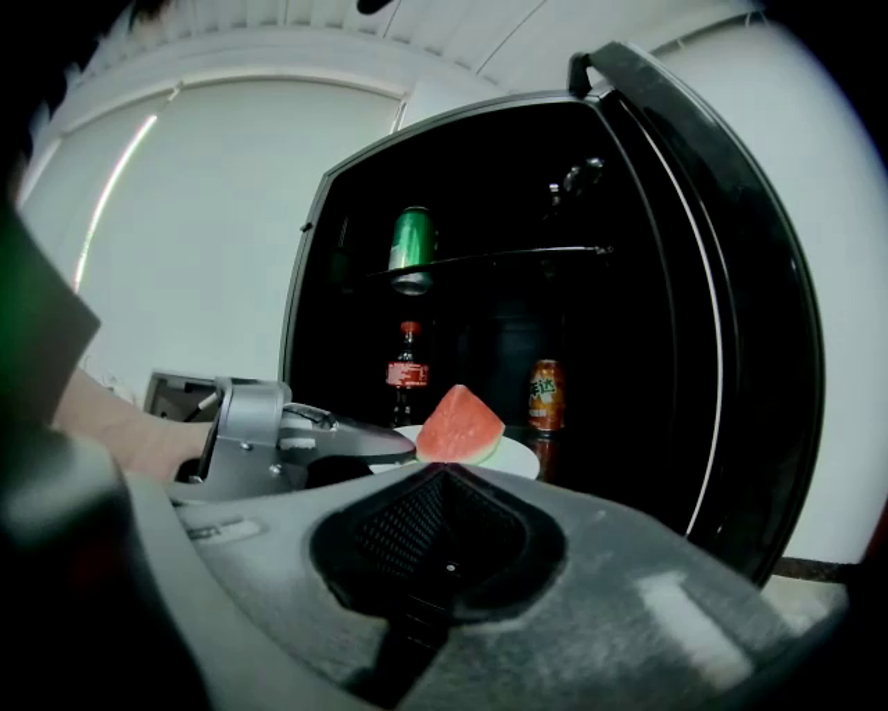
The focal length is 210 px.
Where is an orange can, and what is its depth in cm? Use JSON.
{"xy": [547, 381], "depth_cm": 29.8}
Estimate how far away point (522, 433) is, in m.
0.329
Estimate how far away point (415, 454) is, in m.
0.150
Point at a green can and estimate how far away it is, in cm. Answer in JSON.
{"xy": [414, 231], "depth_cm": 24.6}
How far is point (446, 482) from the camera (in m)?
0.098
